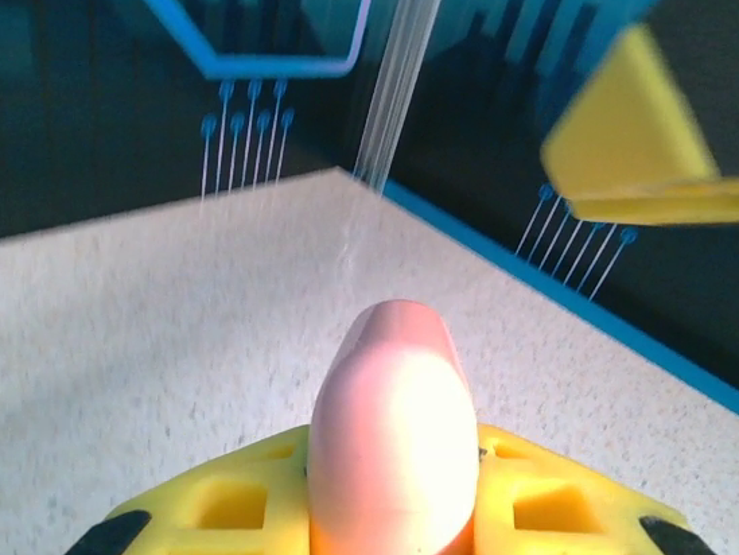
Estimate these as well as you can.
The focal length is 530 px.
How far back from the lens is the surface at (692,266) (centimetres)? Its depth is about 56.0 centimetres.
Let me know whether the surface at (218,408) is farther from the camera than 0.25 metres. Yep.
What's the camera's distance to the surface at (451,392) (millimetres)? About 62 millimetres from the camera.
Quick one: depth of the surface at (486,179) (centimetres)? About 69.3 centimetres from the camera.
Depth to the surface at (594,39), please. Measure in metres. Maybe 0.558 metres.
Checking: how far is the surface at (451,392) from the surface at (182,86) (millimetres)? About 524 millimetres, straight-line.
